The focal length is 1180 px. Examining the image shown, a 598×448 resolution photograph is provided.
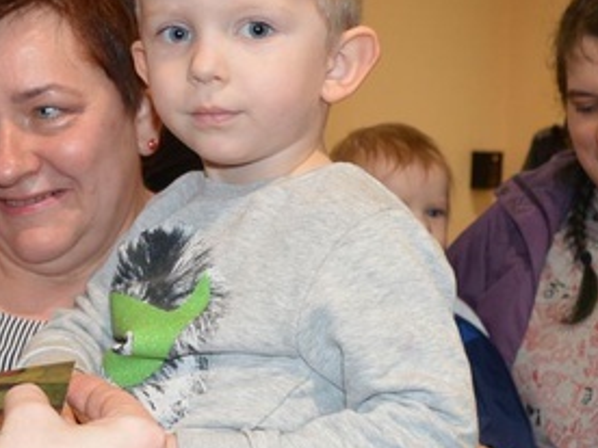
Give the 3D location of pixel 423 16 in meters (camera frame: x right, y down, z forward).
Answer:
(0.89, -1.53, 9.01)

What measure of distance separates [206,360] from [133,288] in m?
0.17

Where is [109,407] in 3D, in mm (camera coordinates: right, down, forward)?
(-204, 200, 1264)

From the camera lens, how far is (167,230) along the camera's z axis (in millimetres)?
1595

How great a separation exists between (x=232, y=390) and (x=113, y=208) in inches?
21.8

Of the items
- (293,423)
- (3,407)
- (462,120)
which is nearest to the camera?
(3,407)

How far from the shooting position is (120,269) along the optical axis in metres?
1.62

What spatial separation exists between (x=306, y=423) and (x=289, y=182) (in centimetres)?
32

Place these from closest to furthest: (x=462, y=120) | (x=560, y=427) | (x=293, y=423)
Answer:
(x=293, y=423)
(x=560, y=427)
(x=462, y=120)

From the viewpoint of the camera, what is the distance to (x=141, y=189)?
1964mm

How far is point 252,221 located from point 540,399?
113cm

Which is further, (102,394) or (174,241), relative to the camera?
(174,241)

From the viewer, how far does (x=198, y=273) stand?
4.91 feet

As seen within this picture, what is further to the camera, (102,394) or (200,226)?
(200,226)

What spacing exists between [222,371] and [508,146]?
28.2 ft

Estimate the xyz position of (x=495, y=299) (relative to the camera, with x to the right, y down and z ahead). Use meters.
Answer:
(0.40, 0.16, 2.56)

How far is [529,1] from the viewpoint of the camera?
9.64 metres

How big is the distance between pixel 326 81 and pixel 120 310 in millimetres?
407

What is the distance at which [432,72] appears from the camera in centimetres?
917

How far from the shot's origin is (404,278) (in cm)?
140

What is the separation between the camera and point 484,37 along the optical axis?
9531 mm

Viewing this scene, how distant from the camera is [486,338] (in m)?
2.03
